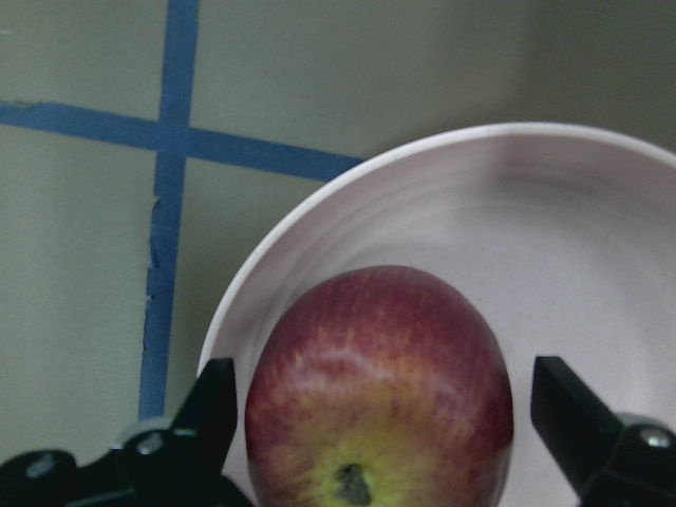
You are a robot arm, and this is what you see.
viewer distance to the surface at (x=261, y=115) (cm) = 15.8
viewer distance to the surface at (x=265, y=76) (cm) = 15.4
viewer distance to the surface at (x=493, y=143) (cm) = 13.5
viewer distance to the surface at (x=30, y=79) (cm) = 15.6
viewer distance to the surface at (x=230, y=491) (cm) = 7.9
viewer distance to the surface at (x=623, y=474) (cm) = 8.6
